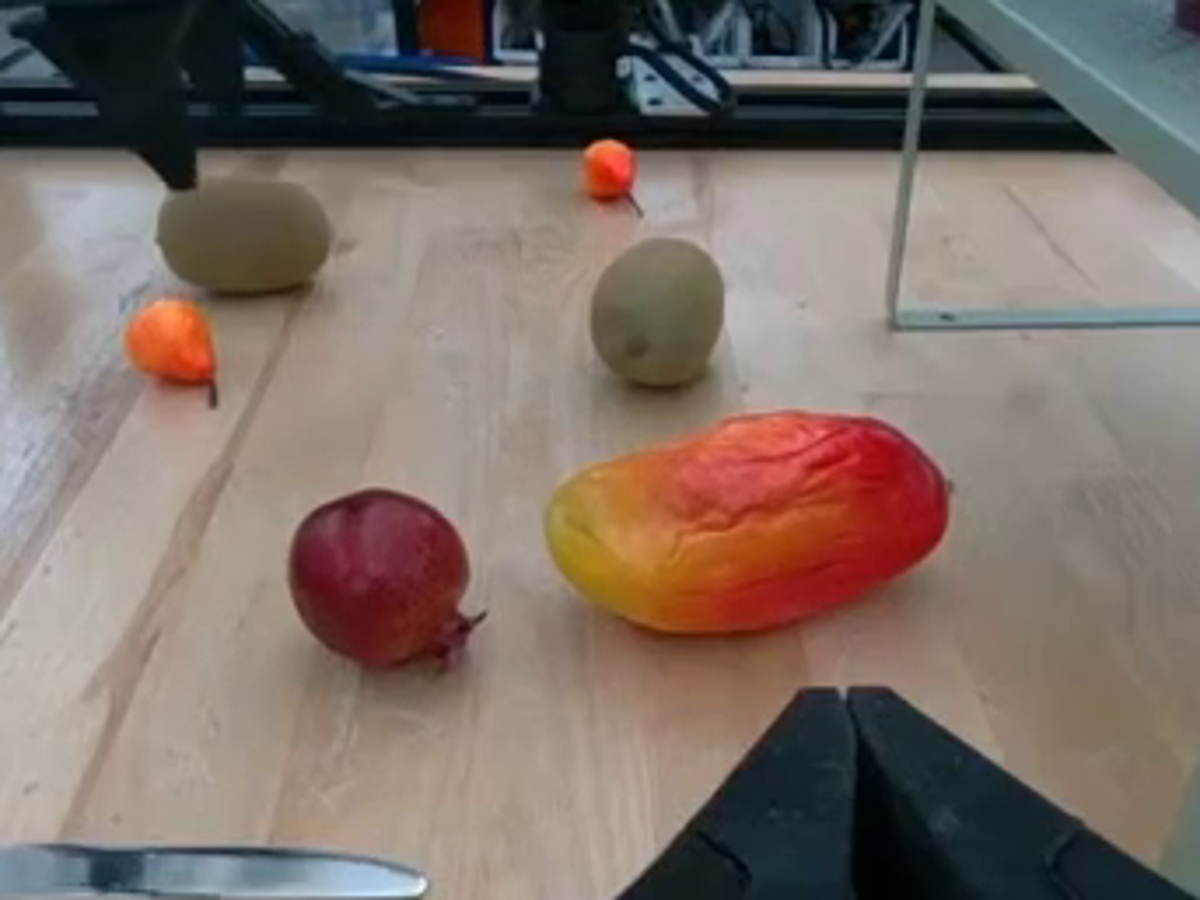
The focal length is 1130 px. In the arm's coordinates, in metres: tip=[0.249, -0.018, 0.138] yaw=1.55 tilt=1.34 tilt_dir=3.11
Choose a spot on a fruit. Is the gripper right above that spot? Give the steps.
Fruit: at (718, 534)
Going straight down, the gripper lands: below the image
Error right in the image ~ -0.012 m
Error up in the image ~ 0.183 m
Image right, in the arm's axes = (cos(yaw), sin(yaw)) = (cos(1.55), sin(1.55)) = (0.021, 1.000)
Image up, in the arm's axes = (-sin(yaw), cos(yaw)) = (-1.000, 0.021)
Move = error right * image right + error up * image up = -0.012 * (0.021, 1.000) + 0.183 * (-1.000, 0.021) = (-0.183, -0.008) m
Target = tip + move = (0.249, -0.018) + (-0.183, -0.008) = (0.066, -0.026) m
Distance to move = sqrt((-0.183)**2 + (-0.008)**2) = 0.183 m
Lined up (within 0.02 m)? 0.183 >= 0.02, so no
